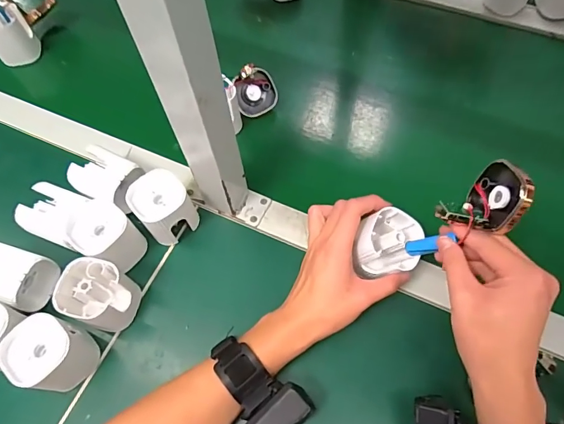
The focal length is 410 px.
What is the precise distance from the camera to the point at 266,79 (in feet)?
1.739

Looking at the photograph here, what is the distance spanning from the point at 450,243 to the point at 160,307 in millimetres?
299

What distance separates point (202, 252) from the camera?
18.31 inches

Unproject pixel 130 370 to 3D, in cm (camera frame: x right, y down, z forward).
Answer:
(-15.0, 15.6, 41.0)

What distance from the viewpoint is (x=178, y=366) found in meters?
0.412

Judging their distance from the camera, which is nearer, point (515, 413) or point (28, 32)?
point (515, 413)

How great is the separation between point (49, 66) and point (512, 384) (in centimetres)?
73.4

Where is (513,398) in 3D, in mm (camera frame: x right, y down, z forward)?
(162, 131, 287)

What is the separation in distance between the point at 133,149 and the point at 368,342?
0.364m

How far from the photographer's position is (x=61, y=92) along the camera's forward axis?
68.8 cm

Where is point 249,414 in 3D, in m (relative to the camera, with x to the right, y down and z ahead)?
(-0.028, 0.171, 0.349)

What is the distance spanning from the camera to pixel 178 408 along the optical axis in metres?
0.341

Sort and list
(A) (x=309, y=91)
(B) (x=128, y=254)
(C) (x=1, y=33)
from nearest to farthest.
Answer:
(B) (x=128, y=254)
(C) (x=1, y=33)
(A) (x=309, y=91)

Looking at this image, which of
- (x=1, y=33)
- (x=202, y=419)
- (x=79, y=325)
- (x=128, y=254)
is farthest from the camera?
(x=1, y=33)

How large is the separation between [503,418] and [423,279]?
0.472ft

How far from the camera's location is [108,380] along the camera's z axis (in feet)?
1.331

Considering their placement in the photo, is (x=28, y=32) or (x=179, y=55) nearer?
(x=179, y=55)

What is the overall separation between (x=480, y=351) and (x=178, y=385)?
0.242 meters

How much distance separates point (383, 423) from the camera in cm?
38.5

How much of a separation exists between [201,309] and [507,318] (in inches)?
11.68

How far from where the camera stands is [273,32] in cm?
69.8

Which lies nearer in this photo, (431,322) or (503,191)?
(503,191)

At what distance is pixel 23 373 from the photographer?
0.353m
